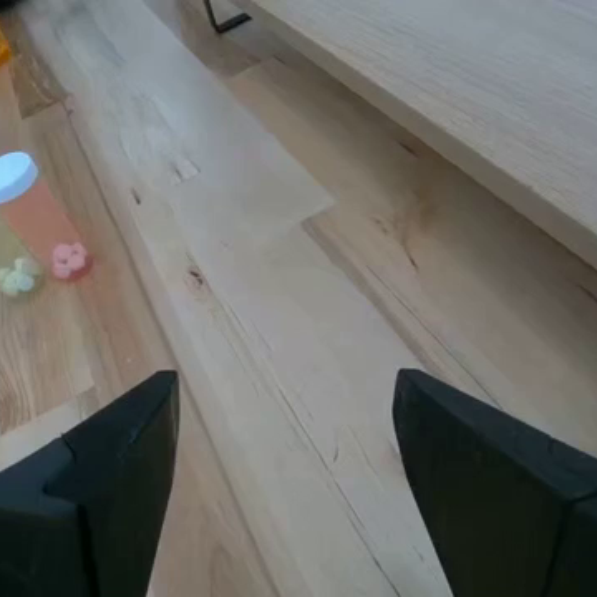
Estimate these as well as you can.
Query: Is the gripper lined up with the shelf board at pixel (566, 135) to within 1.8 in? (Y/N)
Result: N
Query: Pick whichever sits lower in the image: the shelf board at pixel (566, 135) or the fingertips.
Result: the fingertips
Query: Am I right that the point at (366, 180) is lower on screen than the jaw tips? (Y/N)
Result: N
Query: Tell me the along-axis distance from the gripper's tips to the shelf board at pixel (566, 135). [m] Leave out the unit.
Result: 0.085
